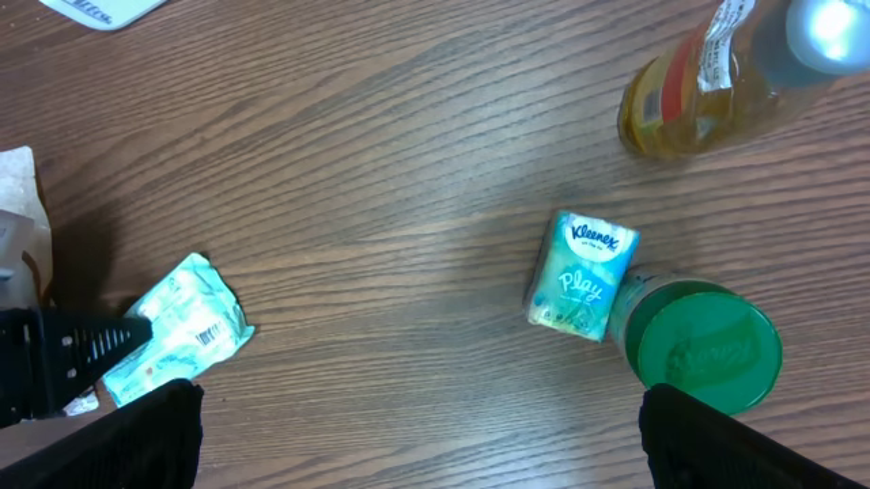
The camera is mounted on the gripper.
Looking at the image, the tissue pack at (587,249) is positioned relative to the barcode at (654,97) in this vertical direction: down.
Left/right direction to push the packet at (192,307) to the tissue pack: right.
Which way the packet moves to reach the green-lidded jar, left or right in the image: right.
direction to move the packet to reach the barcode, left or right: right
depth from camera, the packet vs the green-lidded jar: farther
toward the packet, the camera-relative depth direction for the barcode: farther
In image terms, the vertical direction the packet must move to reach the barcode is up.
